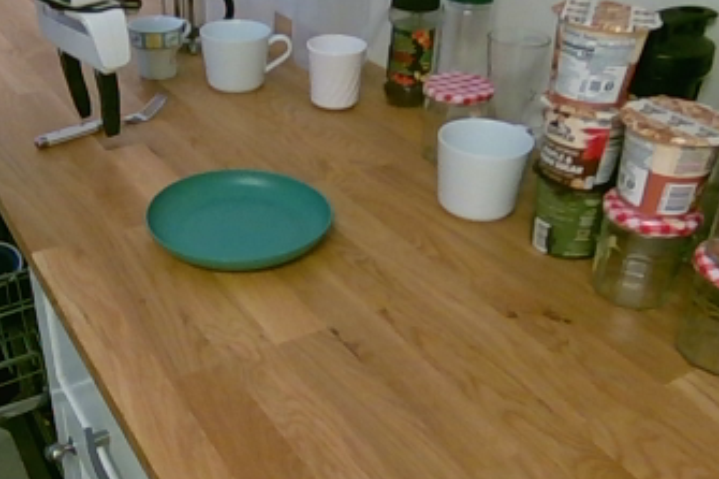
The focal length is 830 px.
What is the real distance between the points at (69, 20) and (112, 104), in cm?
11.1
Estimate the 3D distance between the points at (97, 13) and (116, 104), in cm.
13.0
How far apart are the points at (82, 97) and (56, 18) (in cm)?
11.3
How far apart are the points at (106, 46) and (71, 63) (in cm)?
14.9
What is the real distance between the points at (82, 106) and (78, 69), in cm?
5.0
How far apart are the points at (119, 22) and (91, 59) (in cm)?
6.0
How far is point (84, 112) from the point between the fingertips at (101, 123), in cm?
4.2
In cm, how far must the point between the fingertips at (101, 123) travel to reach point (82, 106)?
4.4
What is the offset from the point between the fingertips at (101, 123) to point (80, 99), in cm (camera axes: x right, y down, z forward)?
-3.1, -3.4, 1.3
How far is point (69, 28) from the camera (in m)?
1.009
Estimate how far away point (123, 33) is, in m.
0.958
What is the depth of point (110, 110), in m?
1.039
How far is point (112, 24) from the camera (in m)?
0.949
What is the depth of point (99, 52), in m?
0.951
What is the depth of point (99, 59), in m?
0.955
